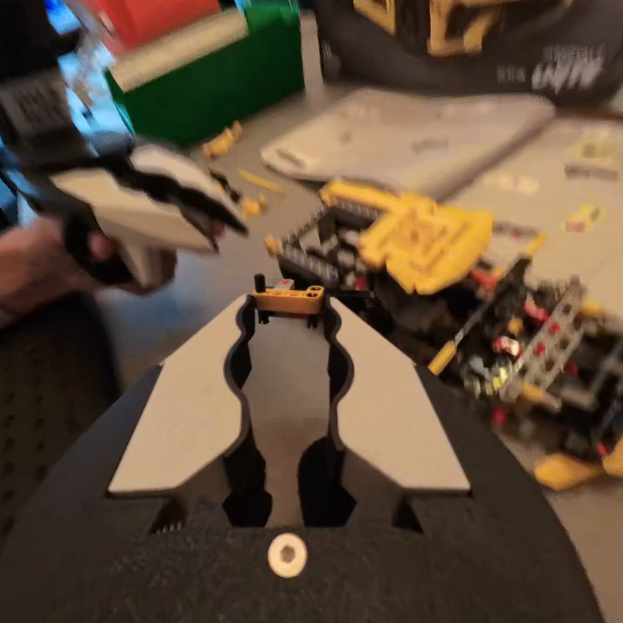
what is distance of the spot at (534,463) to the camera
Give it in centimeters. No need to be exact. 17
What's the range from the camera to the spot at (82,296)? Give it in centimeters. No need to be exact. 32
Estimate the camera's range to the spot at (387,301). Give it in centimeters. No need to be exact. 21
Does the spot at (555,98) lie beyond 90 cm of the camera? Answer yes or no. No
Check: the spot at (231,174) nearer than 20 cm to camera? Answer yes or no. No
